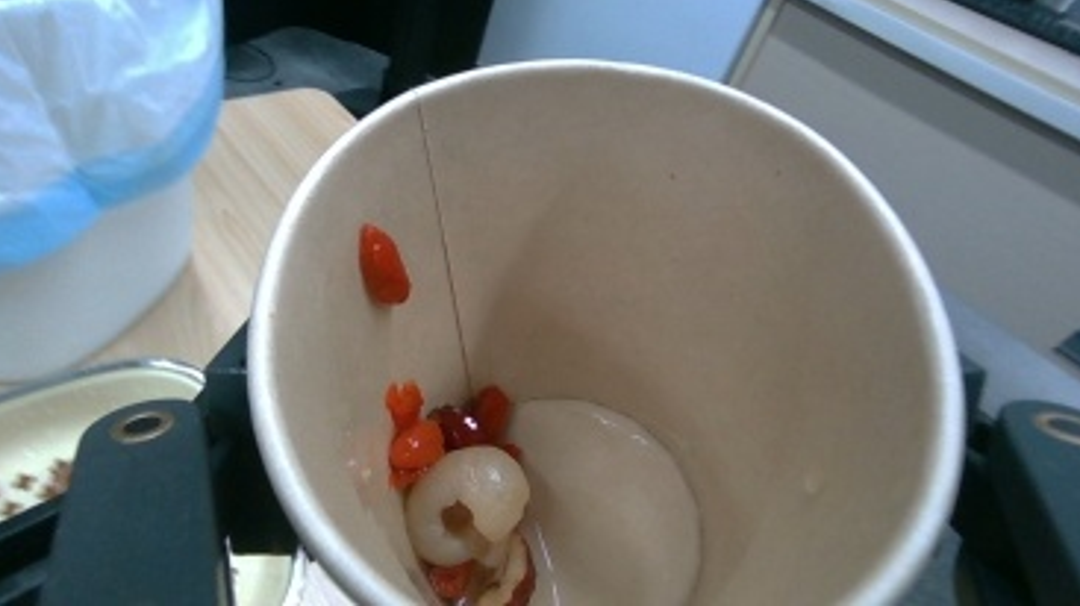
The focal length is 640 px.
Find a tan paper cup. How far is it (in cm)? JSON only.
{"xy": [672, 277], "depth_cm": 12.5}
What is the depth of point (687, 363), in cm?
13.4
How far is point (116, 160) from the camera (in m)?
0.311
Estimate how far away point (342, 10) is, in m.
1.865
